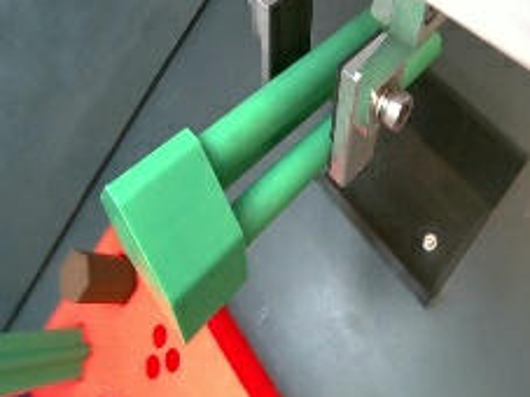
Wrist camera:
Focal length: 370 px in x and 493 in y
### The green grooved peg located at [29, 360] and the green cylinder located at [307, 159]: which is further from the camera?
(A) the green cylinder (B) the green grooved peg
B

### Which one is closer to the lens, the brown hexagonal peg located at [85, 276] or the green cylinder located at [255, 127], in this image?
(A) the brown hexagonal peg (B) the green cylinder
B

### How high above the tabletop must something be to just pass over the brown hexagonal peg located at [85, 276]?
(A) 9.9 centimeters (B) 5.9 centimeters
A

